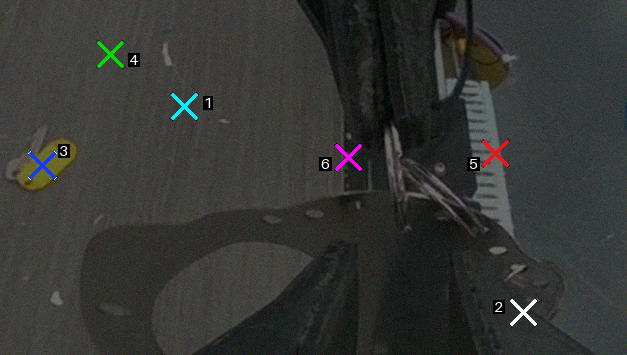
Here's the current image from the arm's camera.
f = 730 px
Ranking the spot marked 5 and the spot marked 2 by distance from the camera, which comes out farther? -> The spot marked 5 is the more distant one.
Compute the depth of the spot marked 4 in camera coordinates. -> Roughly 64 centimeters.
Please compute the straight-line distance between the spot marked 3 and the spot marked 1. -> They're about 11 centimeters apart.
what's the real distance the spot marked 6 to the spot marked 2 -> Just about 48 centimeters.
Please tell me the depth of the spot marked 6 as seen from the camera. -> Around 58 centimeters.
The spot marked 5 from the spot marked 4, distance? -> 34 centimeters or so.
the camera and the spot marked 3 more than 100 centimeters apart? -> No
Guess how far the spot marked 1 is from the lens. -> Maybe 61 centimeters.
